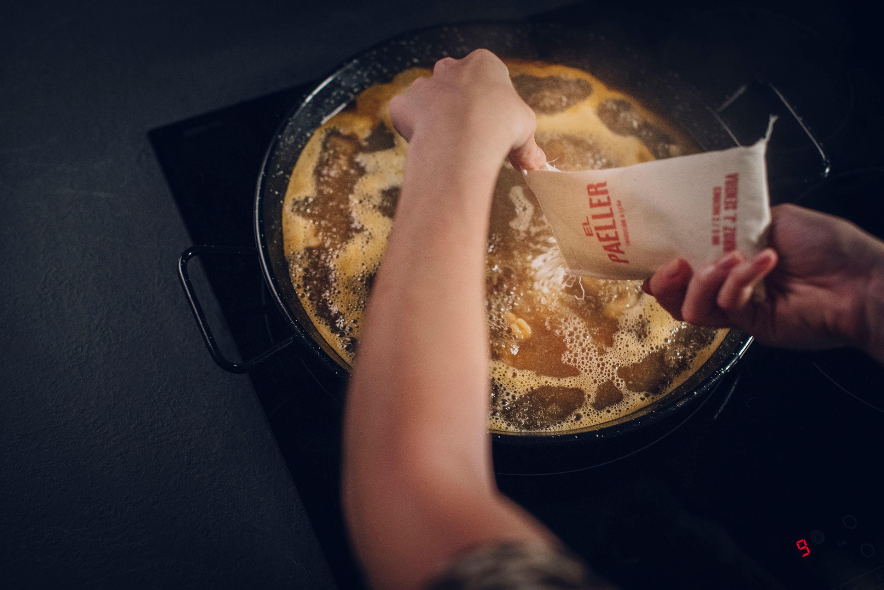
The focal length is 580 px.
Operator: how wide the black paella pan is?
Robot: Roughly 370 millimetres
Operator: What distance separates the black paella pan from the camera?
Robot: Roughly 436 millimetres
